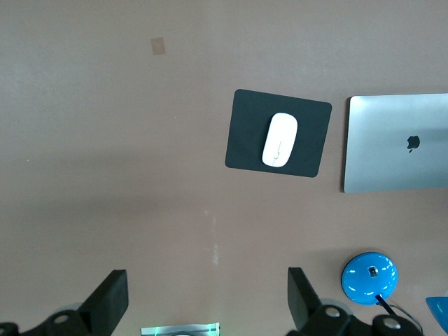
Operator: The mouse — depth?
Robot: 55.3 centimetres
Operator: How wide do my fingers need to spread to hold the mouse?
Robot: 5.9 centimetres
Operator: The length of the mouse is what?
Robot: 11.3 centimetres
